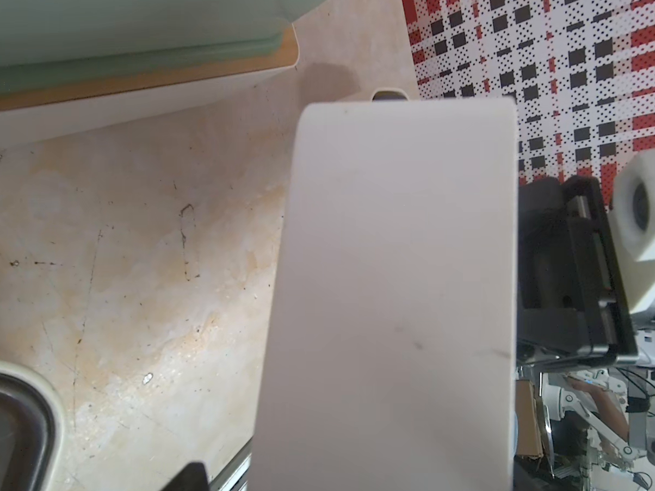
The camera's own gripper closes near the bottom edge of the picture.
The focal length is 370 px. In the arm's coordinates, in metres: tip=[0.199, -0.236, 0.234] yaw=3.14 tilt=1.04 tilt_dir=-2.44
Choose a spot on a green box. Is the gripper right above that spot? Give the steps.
Green box: pixel (72, 7)
Where the gripper would land: (346, 480)
Offset right in the image ≈ -0.050 m
Offset up in the image ≈ 0.130 m
Image right, in the arm's axes = (cos(yaw), sin(yaw)) = (cos(3.14), sin(3.14)) = (-1.000, 0.002)
Image up, in the arm's axes = (-sin(yaw), cos(yaw)) = (-0.002, -1.000)
Move = offset right · image right + offset up · image up = -0.050 · (-1.000, 0.002) + 0.130 · (-0.002, -1.000) = (0.050, -0.130) m
Target = tip + move = (0.199, -0.236) + (0.050, -0.130) = (0.249, -0.366) m
Distance to move = √(0.050² + (-0.130)²) = 0.139 m
Lined up (within 0.02 m)? 0.139 ≥ 0.02, so no
